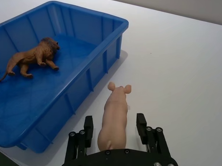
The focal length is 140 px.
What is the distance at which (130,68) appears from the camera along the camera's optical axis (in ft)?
0.925

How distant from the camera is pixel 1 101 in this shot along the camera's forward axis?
0.711 ft

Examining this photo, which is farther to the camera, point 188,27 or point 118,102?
point 188,27

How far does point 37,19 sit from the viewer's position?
274mm

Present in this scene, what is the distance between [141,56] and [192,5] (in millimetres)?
245

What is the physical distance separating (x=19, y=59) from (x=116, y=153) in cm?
22.2

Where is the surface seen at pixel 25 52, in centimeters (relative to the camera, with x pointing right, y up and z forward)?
(-14.9, 5.5, 24.8)

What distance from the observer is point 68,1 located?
47.1 centimetres

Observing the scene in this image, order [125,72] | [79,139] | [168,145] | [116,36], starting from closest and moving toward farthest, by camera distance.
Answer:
[79,139], [168,145], [116,36], [125,72]

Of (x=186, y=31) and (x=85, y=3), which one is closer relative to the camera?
(x=186, y=31)

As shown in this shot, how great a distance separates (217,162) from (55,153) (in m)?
0.198

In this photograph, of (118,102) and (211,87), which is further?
(211,87)

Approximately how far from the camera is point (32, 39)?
0.279 metres

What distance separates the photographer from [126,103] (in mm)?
172

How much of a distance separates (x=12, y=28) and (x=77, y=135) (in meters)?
0.219

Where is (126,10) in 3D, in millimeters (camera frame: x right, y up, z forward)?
(46, 221, 433)

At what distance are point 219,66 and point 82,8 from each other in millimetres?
297

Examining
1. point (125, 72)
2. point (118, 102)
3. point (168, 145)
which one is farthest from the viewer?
point (125, 72)

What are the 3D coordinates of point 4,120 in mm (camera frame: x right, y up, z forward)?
(-148, -52, 197)

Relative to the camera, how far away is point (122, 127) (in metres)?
0.149

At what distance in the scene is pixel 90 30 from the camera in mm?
293

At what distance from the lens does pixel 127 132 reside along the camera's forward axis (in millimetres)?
197

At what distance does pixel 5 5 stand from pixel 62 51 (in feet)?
1.064
